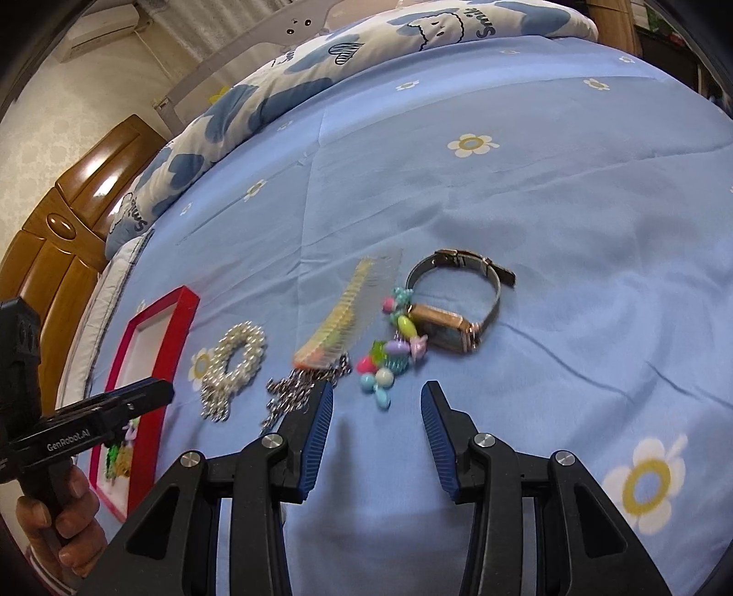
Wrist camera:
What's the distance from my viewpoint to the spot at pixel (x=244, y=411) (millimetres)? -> 180
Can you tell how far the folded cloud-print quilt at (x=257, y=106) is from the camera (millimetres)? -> 588
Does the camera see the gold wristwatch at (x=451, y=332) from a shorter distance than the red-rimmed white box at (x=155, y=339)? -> yes
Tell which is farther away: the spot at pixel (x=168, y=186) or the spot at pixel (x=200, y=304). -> spot at pixel (x=168, y=186)
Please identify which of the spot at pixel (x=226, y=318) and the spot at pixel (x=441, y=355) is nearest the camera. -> spot at pixel (x=441, y=355)
